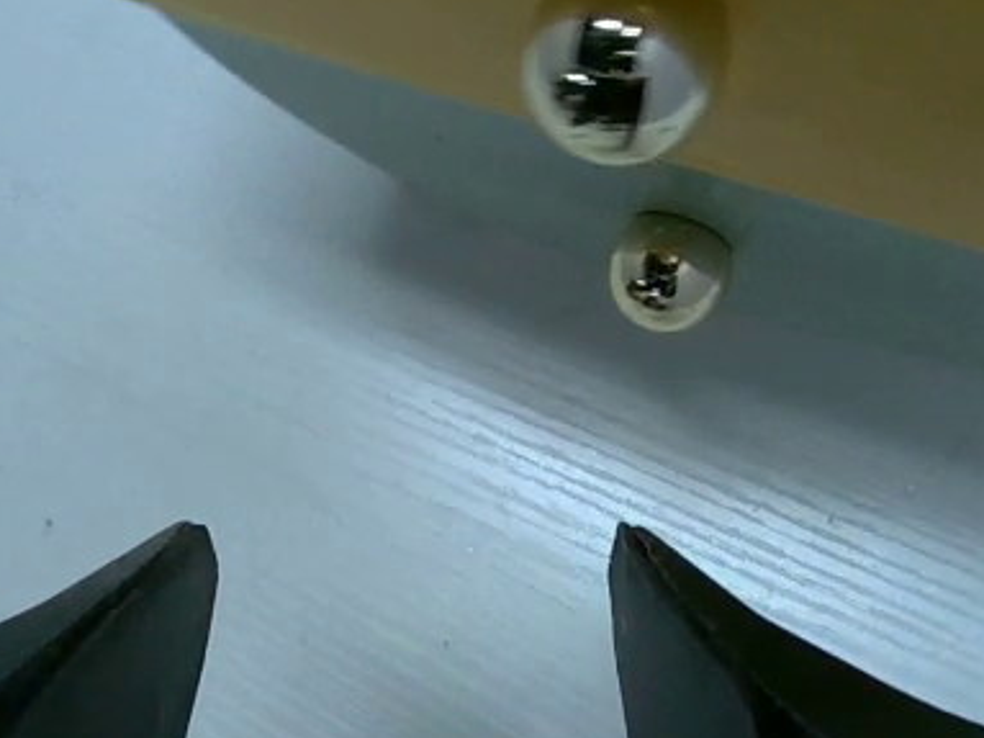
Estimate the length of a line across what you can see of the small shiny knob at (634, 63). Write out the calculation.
True size ≈ 2.0 cm
Opposite edges: (535, 28), (710, 90)
Size in the image = √((710 − 535)² + (90 − 28)²) = 186 px
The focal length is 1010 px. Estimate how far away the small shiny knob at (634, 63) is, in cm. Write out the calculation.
Depth = focal length × true size ÷ size in the image = 1010 × 2.0 ÷ 186 = 10.9 cm
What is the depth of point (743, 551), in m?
0.230
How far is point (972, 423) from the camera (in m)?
0.223
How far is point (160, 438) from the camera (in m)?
0.273
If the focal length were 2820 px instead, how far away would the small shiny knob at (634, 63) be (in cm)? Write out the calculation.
Depth = focal length × true size ÷ size in the image = 2820 × 2.0 ÷ 186 = 30.3 cm
